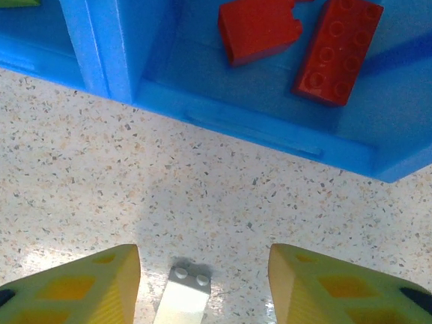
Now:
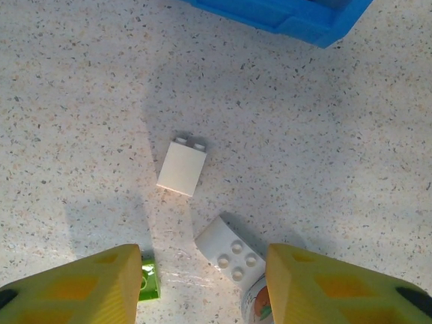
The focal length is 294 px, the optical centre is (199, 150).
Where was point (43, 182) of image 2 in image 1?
hidden
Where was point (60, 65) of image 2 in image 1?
[40, 182]
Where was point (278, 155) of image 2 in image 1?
hidden
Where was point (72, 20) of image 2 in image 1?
[52, 130]
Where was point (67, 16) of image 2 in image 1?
[45, 125]
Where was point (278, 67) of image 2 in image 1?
[299, 182]
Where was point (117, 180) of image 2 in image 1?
hidden
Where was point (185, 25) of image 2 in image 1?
[184, 133]
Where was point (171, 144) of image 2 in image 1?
[168, 282]
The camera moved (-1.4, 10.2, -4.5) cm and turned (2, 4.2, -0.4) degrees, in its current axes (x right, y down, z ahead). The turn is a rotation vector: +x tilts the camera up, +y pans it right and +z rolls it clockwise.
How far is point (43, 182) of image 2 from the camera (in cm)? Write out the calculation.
In image 1: hidden, so can't triangulate
Depth ~ 25.1 cm
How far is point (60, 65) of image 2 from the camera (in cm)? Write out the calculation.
In image 1: (40, 182)
Lens distortion: small
Corrected for the turn = (40, 182) rotated by (-2, -4.2, 0.4) degrees = (10, 193)
Parallax in y = 193 - 65 = 128 px
Pixels from centre = 193 - 150 = 43 px
Depth = (focal length * move down - pixels from centre * move ahead) / parallax = (294 * 10.2 - 43 * (-4.5)) / 128 = (2998.8 - (-193.5)) / 128 = 3192.3 / 128 = 24.9 cm
